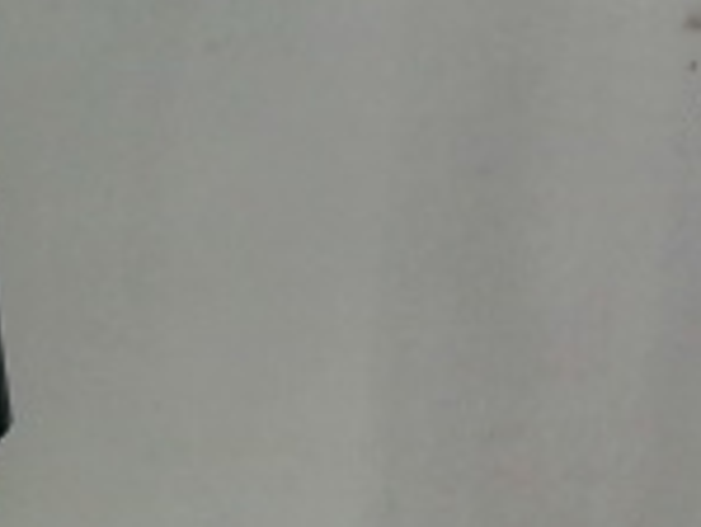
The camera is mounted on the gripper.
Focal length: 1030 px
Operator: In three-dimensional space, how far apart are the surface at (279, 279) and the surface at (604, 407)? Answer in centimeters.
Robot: 7.6 cm.
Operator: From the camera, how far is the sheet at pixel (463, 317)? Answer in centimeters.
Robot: 22.6 cm.
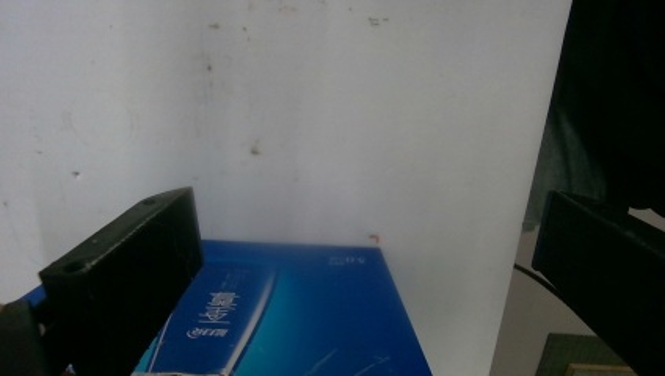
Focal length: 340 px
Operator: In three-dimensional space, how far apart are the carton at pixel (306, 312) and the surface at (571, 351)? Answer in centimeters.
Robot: 138.2 cm.
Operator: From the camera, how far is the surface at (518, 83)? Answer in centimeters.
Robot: 29.3 cm.
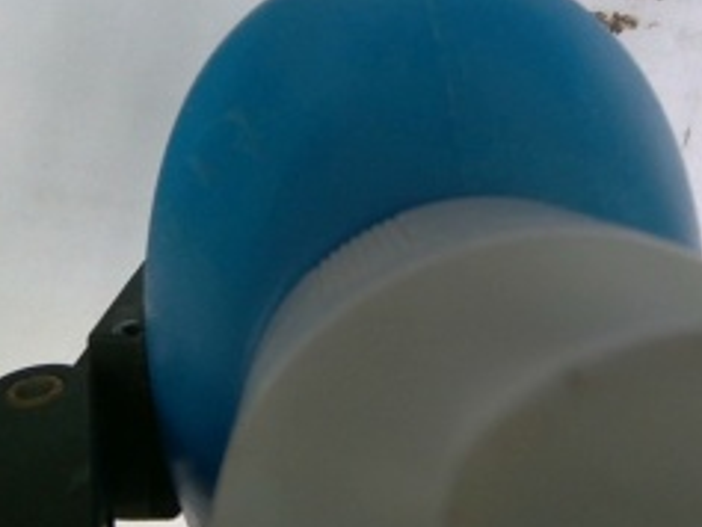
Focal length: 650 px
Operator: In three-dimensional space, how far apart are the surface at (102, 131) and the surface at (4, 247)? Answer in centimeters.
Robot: 5.2 cm.
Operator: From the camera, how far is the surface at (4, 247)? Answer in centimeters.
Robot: 21.3 cm.
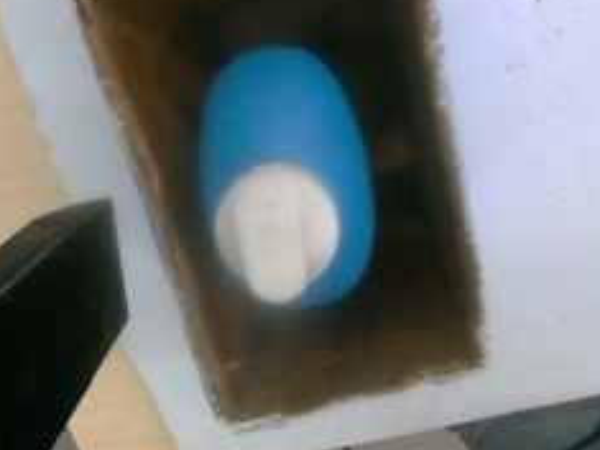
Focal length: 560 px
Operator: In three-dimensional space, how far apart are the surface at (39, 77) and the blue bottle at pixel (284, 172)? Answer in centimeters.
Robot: 26.3 cm.
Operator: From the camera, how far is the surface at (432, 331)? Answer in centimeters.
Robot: 21.1 cm.
